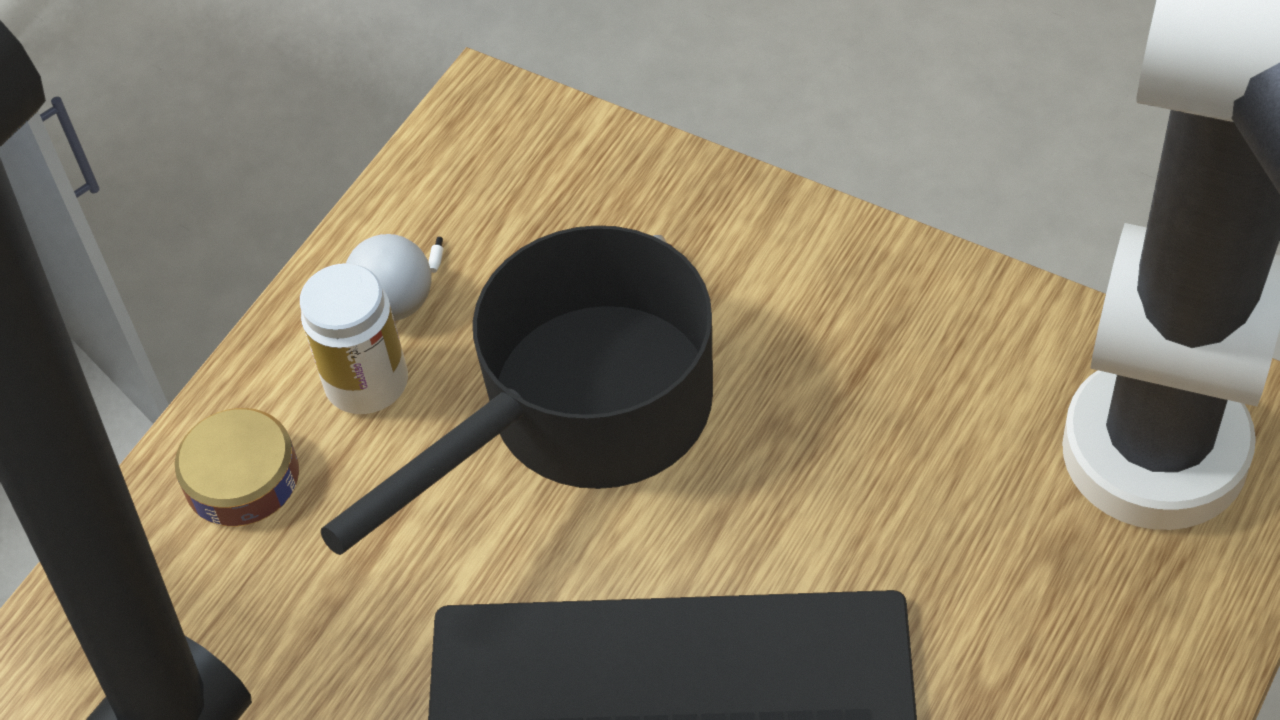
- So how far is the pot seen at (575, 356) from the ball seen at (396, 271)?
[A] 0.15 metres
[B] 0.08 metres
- A
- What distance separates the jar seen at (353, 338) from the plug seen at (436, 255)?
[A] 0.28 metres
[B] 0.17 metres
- B
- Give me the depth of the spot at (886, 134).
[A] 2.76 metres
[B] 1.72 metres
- A
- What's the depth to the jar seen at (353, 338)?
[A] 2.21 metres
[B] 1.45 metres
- B
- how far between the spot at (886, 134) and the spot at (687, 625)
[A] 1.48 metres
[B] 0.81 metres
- A
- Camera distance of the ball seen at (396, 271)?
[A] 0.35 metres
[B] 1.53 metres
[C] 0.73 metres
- B
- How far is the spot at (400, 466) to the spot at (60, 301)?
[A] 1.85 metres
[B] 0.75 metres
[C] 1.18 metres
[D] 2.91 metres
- C
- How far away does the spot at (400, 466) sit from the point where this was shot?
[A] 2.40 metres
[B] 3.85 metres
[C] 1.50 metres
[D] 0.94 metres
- C
